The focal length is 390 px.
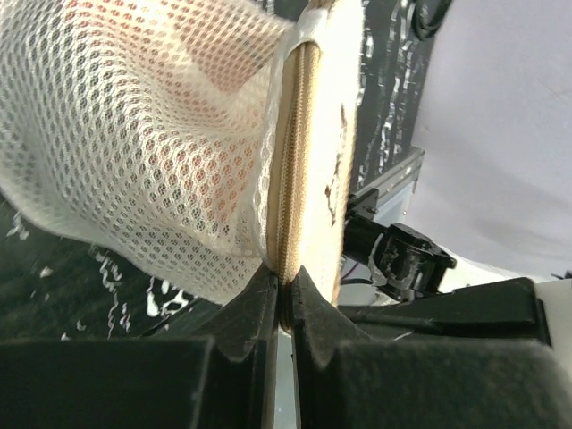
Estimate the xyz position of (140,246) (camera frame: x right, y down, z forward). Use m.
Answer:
(-0.065, 0.014, 0.174)

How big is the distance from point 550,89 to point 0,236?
2.214 ft

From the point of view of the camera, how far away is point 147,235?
16.8 centimetres

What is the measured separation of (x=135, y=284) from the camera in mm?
286

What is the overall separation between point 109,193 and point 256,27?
104 millimetres

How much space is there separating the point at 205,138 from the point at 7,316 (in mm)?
166

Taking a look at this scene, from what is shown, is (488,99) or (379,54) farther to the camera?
(488,99)

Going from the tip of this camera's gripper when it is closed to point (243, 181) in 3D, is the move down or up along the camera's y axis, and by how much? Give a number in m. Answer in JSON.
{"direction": "up", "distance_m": 0.031}

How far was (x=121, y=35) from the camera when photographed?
17.2 centimetres

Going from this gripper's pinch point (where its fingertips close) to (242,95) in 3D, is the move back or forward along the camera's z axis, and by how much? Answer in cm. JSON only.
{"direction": "forward", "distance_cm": 2.3}

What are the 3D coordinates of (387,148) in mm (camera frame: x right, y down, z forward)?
(156, -101, 595)

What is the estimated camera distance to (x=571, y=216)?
23.89 inches

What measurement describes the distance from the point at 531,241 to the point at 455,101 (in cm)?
27.7

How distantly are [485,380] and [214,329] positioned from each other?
0.060 m

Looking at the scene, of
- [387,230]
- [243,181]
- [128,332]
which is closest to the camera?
[243,181]

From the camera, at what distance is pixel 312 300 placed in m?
0.099

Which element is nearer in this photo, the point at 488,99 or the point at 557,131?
the point at 557,131

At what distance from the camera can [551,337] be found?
21.7 centimetres

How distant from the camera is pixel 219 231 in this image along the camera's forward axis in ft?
0.496

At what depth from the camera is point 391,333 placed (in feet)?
0.750

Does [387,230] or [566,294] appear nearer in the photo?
[566,294]

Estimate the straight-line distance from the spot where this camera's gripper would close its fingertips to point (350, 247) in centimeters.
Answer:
39.2

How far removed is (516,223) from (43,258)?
701 millimetres

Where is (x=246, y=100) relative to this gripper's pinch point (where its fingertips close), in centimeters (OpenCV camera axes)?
(-1.6, -6.9, 1.9)

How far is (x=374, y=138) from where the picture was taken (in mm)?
539

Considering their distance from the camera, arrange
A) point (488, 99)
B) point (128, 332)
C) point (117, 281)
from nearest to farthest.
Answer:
point (117, 281) → point (128, 332) → point (488, 99)

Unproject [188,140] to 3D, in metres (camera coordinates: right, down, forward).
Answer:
(-0.039, -0.029, 0.154)
